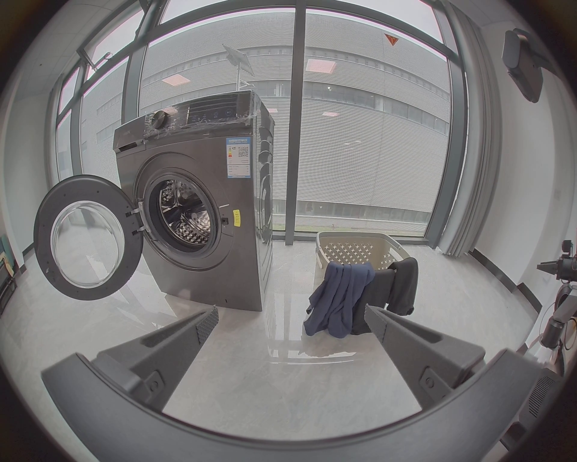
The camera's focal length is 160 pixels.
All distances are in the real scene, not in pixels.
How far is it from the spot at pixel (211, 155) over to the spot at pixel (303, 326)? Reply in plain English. Somewhere around 743 mm.
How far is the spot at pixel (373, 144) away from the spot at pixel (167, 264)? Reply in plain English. It's about 1523 mm.
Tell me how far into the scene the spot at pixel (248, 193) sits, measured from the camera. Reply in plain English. I'd estimate 430 mm.
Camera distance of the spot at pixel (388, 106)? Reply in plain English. The depth is 877 mm.
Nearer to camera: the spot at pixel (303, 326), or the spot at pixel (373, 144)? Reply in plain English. Pretty sure it's the spot at pixel (303, 326).
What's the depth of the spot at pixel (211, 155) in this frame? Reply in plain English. I'd estimate 381 mm.
